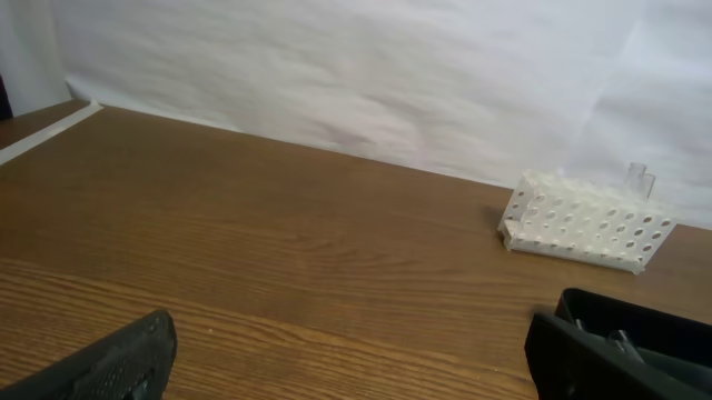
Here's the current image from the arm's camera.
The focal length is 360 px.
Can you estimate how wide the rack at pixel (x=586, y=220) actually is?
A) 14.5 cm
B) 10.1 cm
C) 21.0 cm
B
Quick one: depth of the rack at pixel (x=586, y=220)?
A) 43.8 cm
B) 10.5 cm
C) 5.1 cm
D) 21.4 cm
A
